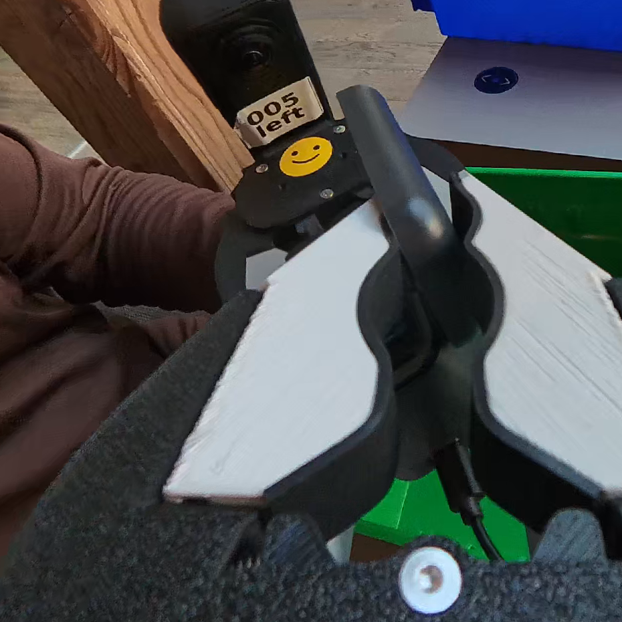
Q1. From where this photo was taken, how far away is the point at (604,106)? Give it in inches. Format: JSON
A1. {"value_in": 13.2}

Q2. What's the spatial distance between the point at (580,287) and the point at (21,141)? Give it in inches. Format: JSON
A2. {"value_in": 17.2}

Q3. i need the depth for the point at (580,287)
Give it in inches. Format: JSON
A3. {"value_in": 3.4}

Q4. Any idea how far the point at (604,106) is from the point at (55,475)? Give it in inches. Format: JSON
A4. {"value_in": 17.0}

Q5. What's the range from the camera to the point at (445,98)? Give it in inches. Format: JSON
A5. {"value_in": 15.7}

Q6. What depth would a depth sensor at the camera report for the point at (604,378)? Give it in inches. Format: JSON
A6. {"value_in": 2.8}

Q7. If I'm looking through this camera, how far away is the point at (21,141)? Give it in inches. Format: JSON
A7. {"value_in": 16.9}

Q8. Which of the point at (55,475) and the point at (20,585) is at the front, depth-wise? Format: JSON
A8. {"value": "point at (20,585)"}

